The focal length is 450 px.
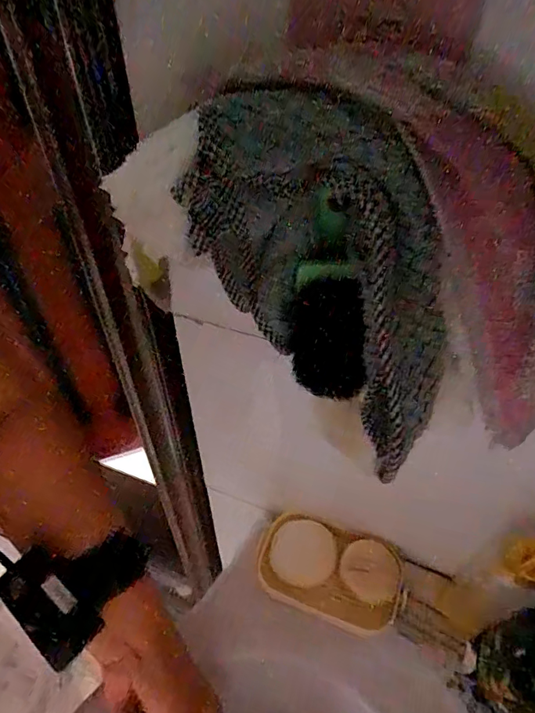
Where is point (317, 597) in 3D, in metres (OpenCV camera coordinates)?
(0.046, 0.221, 0.411)

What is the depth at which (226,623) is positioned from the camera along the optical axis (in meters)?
0.411

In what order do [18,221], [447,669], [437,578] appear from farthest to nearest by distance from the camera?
[437,578] → [447,669] → [18,221]

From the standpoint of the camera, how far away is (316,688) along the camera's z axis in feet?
1.266

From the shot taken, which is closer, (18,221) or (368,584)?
(18,221)

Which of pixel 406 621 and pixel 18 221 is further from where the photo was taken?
pixel 406 621

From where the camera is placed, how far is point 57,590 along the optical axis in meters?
0.284

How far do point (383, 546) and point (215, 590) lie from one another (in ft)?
0.540

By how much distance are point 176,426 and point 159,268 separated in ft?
0.781

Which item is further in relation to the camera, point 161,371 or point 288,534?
point 288,534

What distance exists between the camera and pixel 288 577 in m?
0.424

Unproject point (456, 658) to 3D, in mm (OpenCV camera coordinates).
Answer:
(162, 259, 384)

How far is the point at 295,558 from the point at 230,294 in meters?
0.296

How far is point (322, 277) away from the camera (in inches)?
8.01

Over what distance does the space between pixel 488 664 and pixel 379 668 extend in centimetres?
8.8

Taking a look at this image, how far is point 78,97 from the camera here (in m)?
0.244

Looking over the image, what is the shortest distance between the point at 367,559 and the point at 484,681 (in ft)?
0.398

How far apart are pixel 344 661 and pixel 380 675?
31 millimetres

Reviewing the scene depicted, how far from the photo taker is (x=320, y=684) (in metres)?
0.387

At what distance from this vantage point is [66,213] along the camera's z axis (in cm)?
30.1

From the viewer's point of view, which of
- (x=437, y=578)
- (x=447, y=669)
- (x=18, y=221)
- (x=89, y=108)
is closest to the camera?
(x=89, y=108)

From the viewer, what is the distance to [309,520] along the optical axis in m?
0.449

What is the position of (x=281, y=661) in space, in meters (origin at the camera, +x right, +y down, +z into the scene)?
(0.012, 0.269, 0.396)
